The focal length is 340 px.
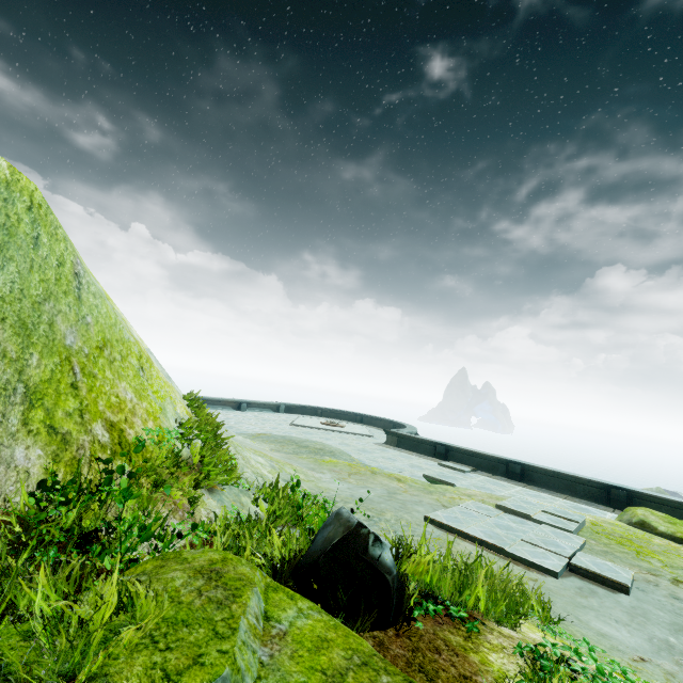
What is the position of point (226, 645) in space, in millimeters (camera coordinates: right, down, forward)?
(-508, 1345, 1513)

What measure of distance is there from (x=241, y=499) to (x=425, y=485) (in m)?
6.61

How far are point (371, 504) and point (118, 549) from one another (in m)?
5.55

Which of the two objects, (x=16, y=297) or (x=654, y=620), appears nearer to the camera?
(x=16, y=297)

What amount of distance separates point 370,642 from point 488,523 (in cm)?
606

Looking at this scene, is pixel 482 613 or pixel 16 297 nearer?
pixel 482 613

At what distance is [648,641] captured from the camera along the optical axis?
13.9 feet

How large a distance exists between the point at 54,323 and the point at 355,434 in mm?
20145

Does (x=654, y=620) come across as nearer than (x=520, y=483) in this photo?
Yes

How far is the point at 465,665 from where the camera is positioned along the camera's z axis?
6.94 ft

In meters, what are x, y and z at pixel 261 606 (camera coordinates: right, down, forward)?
(-0.45, 1.50, 1.93)

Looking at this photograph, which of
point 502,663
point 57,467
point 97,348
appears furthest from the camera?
point 97,348

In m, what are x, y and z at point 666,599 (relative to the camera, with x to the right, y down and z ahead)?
(5.08, 4.03, 5.34)

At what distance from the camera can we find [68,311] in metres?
4.37

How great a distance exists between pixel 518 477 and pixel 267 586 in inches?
645

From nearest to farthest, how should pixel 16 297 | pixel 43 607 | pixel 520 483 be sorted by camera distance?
pixel 43 607, pixel 16 297, pixel 520 483

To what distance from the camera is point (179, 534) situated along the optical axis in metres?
2.84

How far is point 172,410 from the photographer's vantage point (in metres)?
5.44

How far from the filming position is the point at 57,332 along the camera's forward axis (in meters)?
4.07

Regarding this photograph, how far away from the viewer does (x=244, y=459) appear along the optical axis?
7.20 meters

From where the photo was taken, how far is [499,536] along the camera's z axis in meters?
6.50

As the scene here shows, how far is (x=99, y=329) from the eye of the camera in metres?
4.71

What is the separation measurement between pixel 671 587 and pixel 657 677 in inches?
125
